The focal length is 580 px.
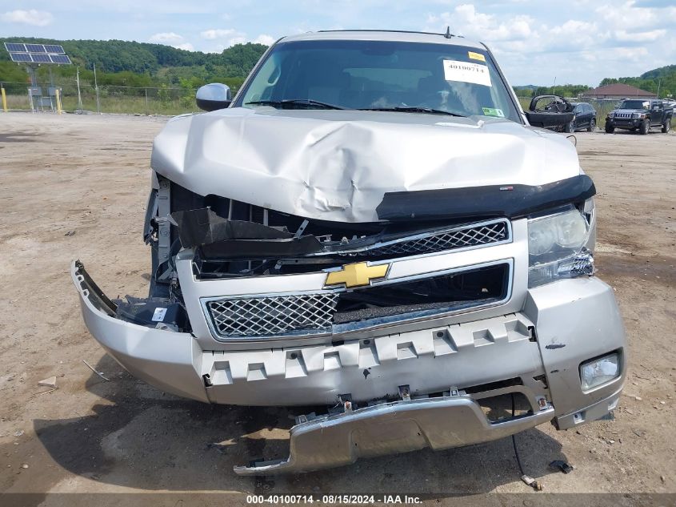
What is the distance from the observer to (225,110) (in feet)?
11.4

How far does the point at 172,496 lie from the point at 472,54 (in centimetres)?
335

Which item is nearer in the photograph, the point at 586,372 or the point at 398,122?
the point at 586,372

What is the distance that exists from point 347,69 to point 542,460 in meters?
2.65

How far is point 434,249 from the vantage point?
2213 millimetres

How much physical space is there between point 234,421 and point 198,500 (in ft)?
2.01

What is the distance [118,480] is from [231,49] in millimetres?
72499

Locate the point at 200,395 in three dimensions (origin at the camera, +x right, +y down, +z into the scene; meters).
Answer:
(-0.53, 0.55, 2.24)

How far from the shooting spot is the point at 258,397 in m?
2.21

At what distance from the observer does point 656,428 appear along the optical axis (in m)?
2.96

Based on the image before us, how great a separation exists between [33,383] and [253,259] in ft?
6.52

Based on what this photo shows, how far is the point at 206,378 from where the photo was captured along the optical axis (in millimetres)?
2168

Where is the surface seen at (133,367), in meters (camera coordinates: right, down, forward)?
(-0.81, 0.45, 2.30)

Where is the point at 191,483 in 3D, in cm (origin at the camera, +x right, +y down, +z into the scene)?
(-65, 102, 258)

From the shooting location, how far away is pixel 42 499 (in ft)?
8.05

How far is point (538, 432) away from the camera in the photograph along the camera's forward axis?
9.70ft

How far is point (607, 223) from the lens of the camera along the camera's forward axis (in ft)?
24.0

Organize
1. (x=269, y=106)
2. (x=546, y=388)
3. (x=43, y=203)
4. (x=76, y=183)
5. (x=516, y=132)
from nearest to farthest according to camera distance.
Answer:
(x=546, y=388) < (x=516, y=132) < (x=269, y=106) < (x=43, y=203) < (x=76, y=183)

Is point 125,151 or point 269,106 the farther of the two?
point 125,151

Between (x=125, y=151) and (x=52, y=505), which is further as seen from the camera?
(x=125, y=151)

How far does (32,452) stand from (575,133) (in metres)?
25.9

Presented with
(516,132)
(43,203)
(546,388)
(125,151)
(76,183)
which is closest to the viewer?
(546,388)

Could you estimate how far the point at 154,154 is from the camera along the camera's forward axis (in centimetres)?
272
